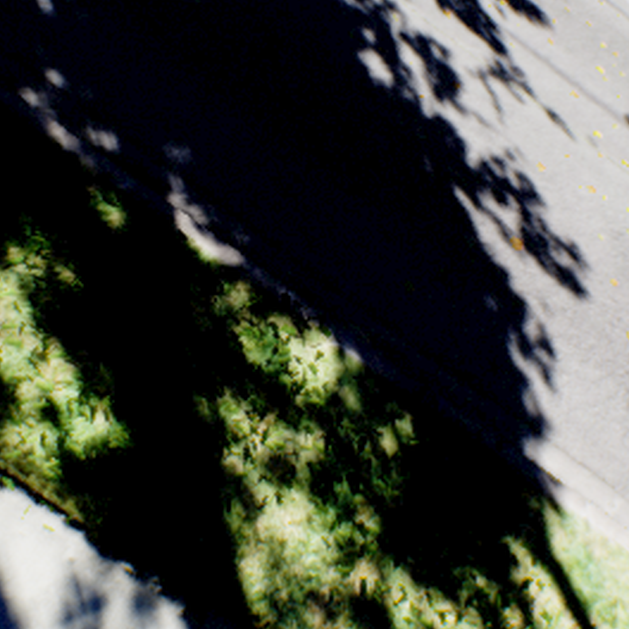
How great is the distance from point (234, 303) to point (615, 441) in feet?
11.5

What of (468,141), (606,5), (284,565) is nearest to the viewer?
(284,565)

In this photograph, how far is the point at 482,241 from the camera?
692cm

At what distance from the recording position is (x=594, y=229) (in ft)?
25.9

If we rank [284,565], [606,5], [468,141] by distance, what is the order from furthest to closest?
[606,5], [468,141], [284,565]

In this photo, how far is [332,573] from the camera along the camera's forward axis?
4641mm

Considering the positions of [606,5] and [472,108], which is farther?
[606,5]

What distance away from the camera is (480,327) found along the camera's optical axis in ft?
21.0

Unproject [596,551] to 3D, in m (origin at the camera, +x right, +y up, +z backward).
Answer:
(1.97, -1.61, -5.76)

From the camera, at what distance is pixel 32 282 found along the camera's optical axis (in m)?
4.45

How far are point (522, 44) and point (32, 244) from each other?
6802 millimetres

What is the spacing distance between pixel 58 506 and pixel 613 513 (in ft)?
13.8

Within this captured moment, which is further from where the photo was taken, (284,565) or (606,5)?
(606,5)

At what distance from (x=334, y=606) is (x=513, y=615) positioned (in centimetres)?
127

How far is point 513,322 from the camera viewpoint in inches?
261

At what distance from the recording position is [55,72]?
5368 millimetres

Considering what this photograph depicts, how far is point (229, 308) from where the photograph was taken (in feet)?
16.7

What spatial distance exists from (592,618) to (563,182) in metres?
4.32

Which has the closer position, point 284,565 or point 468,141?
point 284,565

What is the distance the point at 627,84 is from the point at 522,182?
11.3 feet

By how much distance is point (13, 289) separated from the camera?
431cm

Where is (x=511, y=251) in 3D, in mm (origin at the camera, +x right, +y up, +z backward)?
(1779, 619, -7060)

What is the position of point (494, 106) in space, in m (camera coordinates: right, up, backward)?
(1.92, 2.27, -8.07)
